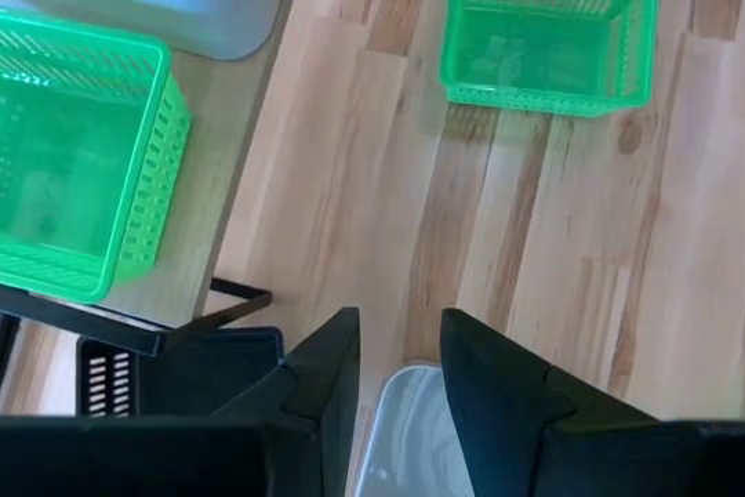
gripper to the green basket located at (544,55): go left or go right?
Right.
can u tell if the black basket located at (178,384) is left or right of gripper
Left.
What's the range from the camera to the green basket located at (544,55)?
38.3 cm.
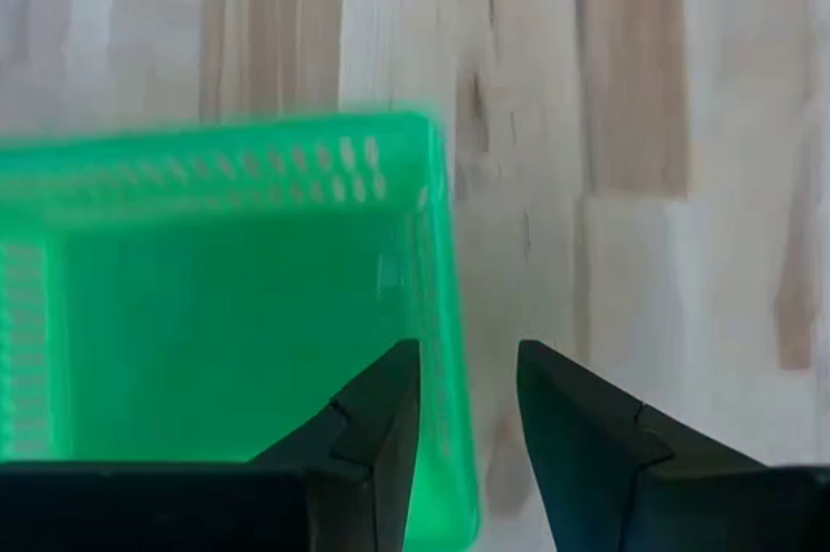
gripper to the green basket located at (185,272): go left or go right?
Left.
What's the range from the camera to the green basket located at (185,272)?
18.3 cm.
